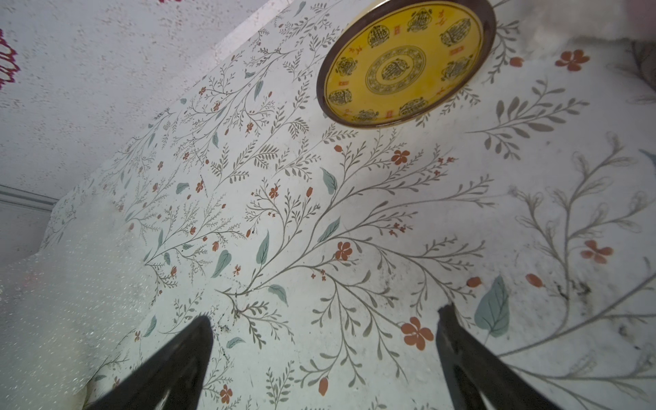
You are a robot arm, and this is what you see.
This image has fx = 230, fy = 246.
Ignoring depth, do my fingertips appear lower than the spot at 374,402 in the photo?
No.
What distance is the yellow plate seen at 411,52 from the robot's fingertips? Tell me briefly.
Something like 0.197 metres.
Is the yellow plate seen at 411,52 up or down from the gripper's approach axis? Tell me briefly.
You'd move up.
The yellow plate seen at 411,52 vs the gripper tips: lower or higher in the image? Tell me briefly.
In the image, the yellow plate seen at 411,52 appears higher than the gripper tips.
